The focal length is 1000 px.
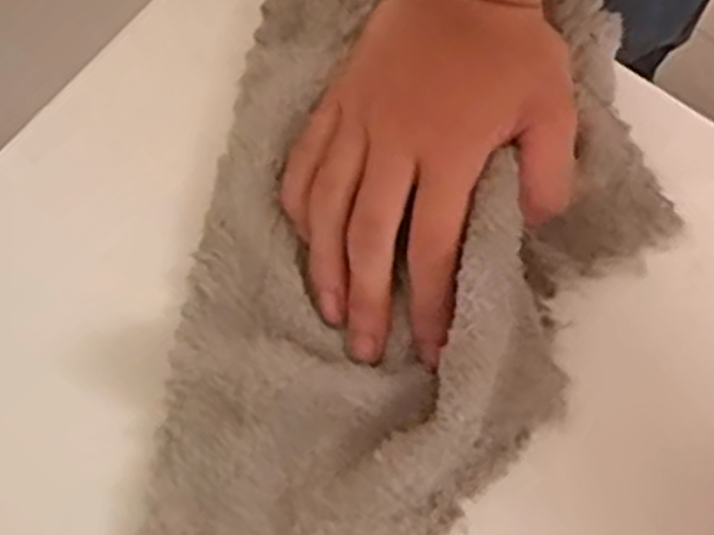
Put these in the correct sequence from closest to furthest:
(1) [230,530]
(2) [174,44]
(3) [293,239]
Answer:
1. (1) [230,530]
2. (3) [293,239]
3. (2) [174,44]

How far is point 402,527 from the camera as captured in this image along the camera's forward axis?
14.57 inches

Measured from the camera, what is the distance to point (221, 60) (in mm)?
450

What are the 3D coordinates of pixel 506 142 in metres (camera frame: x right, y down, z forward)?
(0.060, -0.050, 0.401)

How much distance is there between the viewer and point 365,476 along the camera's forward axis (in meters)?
0.367

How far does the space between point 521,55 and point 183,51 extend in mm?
150

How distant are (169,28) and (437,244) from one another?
6.49 inches

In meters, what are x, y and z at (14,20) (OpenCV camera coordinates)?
(-0.341, -0.247, 1.017)

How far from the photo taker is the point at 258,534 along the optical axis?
14.56 inches

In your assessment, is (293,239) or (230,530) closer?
(230,530)

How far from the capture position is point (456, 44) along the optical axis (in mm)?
402

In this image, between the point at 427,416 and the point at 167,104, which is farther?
the point at 167,104

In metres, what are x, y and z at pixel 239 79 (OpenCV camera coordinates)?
(-0.052, -0.084, 0.450)

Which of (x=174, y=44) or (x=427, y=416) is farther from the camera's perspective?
(x=174, y=44)

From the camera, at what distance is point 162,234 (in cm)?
43.4

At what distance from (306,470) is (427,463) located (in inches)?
1.83

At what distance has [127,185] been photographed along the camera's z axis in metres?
0.433

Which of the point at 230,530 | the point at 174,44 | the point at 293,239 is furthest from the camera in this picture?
the point at 174,44

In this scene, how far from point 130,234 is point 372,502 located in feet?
0.511

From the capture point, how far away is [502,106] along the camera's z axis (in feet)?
1.313

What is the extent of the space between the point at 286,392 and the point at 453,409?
2.45 inches

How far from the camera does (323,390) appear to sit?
0.375 m

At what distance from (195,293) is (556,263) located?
0.472 ft
